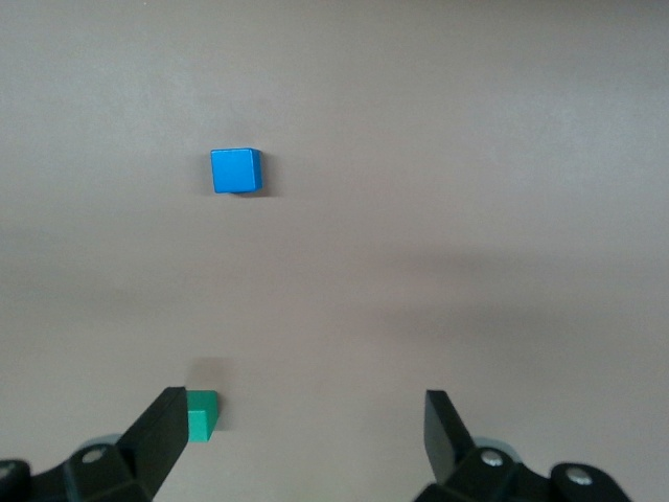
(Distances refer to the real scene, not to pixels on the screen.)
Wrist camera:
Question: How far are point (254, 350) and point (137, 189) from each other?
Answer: Roughly 11 inches in a straight line.

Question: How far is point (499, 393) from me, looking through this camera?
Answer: 24 inches from the camera.

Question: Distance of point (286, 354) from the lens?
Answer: Roughly 23 inches from the viewpoint.

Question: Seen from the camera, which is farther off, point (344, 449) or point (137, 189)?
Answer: Point (344, 449) is deeper.

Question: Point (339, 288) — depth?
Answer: Estimated at 22 inches.

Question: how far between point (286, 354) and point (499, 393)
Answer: Best guess: 13 inches.

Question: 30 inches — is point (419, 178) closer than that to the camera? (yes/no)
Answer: yes

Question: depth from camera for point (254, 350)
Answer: Around 23 inches.

